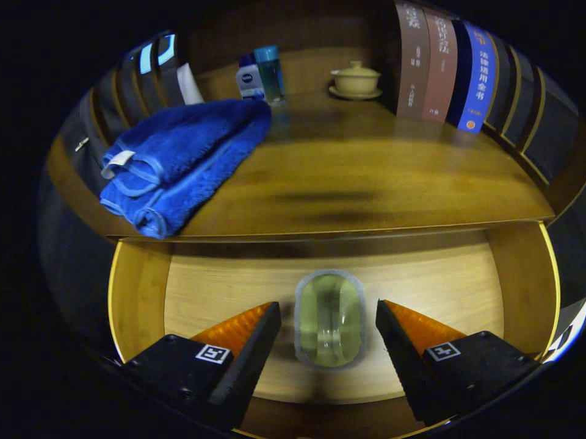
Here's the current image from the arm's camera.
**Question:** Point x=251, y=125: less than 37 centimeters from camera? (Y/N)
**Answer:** Y

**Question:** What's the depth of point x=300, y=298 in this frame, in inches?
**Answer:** 7.9 inches

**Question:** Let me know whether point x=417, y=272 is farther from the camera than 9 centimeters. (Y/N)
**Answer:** Y

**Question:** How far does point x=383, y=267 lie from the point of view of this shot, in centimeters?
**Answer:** 20.8 centimeters

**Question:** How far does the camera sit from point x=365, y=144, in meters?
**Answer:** 0.167 meters

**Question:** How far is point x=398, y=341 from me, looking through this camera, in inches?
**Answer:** 3.0 inches

